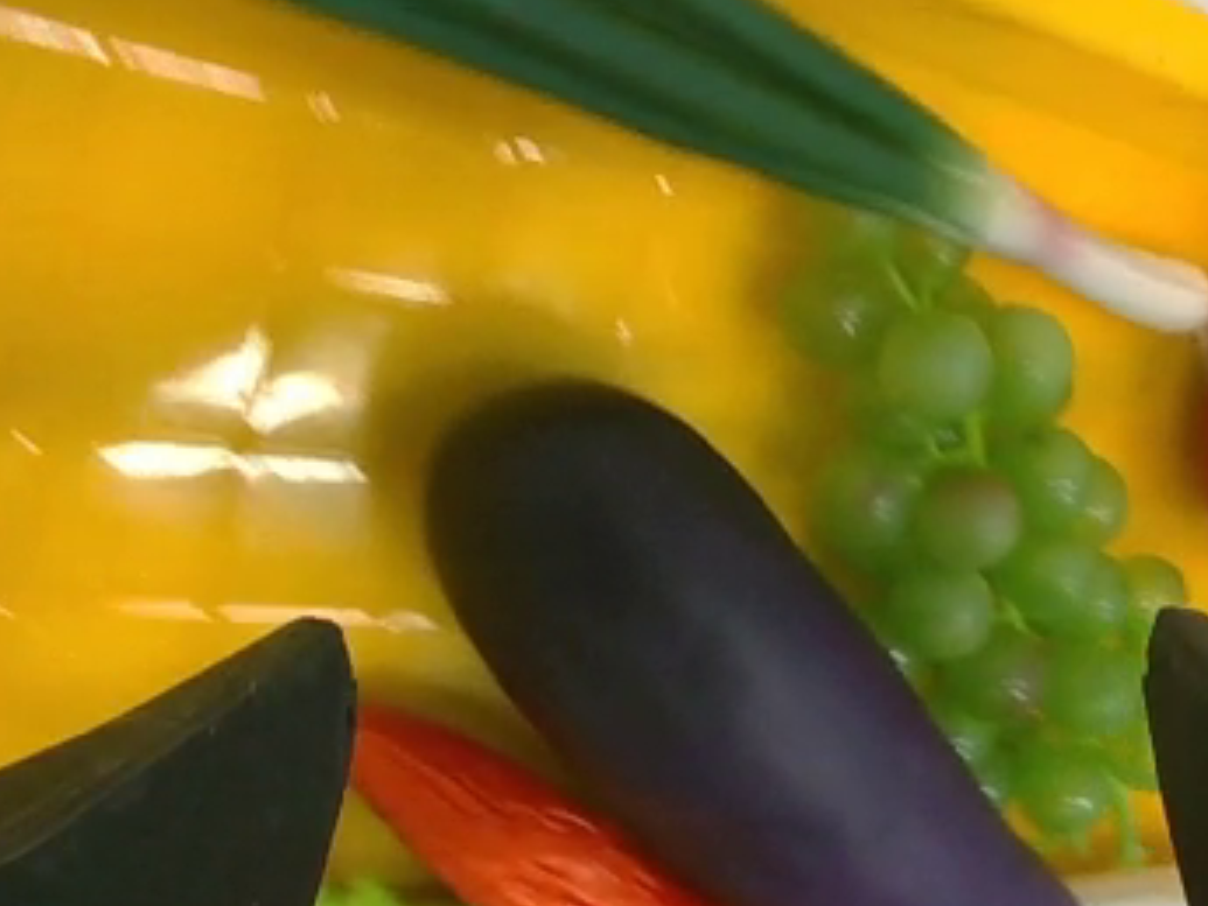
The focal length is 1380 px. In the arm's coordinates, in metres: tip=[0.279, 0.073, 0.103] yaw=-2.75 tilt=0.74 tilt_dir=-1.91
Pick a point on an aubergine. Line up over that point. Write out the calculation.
Aubergine: pixel (632, 592)
Where the gripper would land: (558, 495)
Error right in the picture ≈ 0.007 m
Error up in the picture ≈ -0.014 m
Picture right, in the arm's axes = (cos(yaw), sin(yaw)) = (cos(-2.75), sin(-2.75)) = (-0.924, -0.382)
Picture up, in the arm's axes = (-sin(yaw), cos(yaw)) = (0.382, -0.924)
Move = error right × picture right + error up × picture up = 0.007 × (-0.924, -0.382) + (-0.014) × (0.382, -0.924) = (-0.012, 0.010) m
Goal = tip + move = (0.279, 0.073) + (-0.012, 0.010) = (0.267, 0.083) m
Length of the move = √((-0.012)² + 0.010²) = 0.016 m
Lined up to begin with (within 0.02 m)? 0.016 < 0.02, so yes
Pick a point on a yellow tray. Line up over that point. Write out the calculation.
Yellow tray: pixel (96, 264)
Where the gripper would land: (558, 495)
Error right in the picture ≈ -0.050 m
Error up in the picture ≈ 0.033 m
Picture right, in the arm's axes = (cos(yaw), sin(yaw)) = (cos(-2.75), sin(-2.75)) = (-0.924, -0.382)
Picture up, in the arm's axes = (-sin(yaw), cos(yaw)) = (0.382, -0.924)
Move = error right × picture right + error up × picture up = -0.050 × (-0.924, -0.382) + 0.033 × (0.382, -0.924) = (0.059, -0.011) m
Goal = tip + move = (0.279, 0.073) + (0.059, -0.011) = (0.338, 0.062) m
Length of the move = √(0.059² + (-0.011)²) = 0.060 m
Lined up to begin with (within 0.02 m)? 0.060 ≥ 0.02, so no
